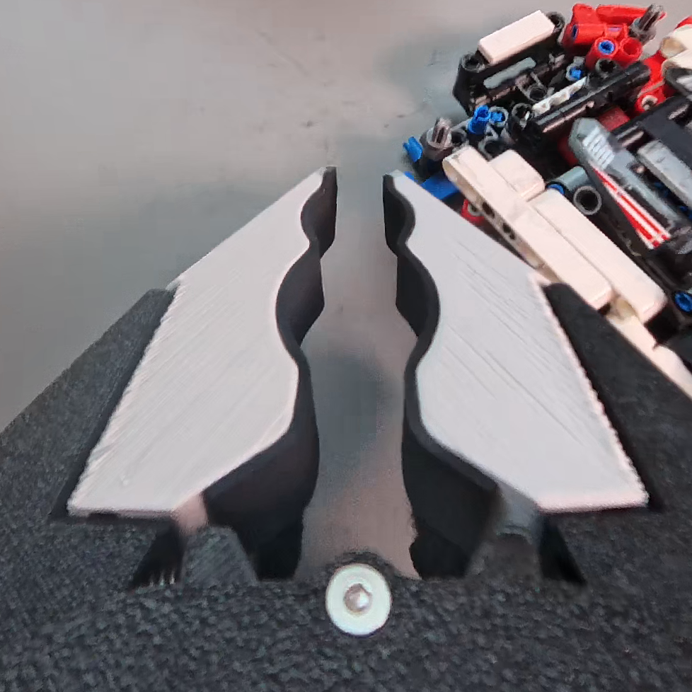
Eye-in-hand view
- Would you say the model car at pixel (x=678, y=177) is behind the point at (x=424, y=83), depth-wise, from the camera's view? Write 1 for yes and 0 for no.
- 0
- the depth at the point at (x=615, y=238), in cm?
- ~14.3 centimetres
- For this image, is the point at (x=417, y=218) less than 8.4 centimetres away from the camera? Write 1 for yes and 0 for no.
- 0
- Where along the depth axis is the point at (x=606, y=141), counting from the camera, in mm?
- ~132 millimetres
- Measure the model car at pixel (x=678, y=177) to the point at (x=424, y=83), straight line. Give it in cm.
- ~9.4 centimetres
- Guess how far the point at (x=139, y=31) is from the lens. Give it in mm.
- ~189 millimetres
